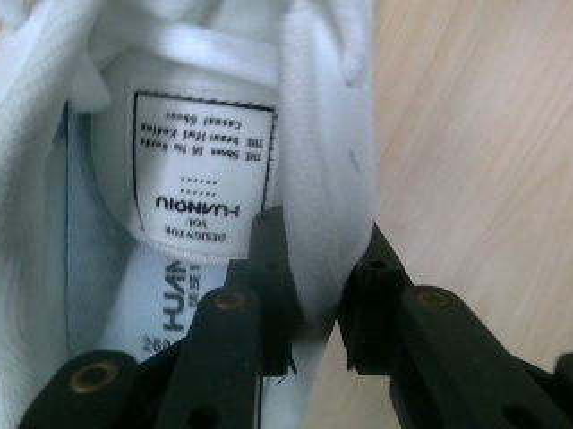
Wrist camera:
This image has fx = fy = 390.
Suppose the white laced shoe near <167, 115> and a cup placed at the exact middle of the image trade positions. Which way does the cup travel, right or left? Left
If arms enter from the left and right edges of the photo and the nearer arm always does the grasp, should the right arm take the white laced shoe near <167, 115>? No
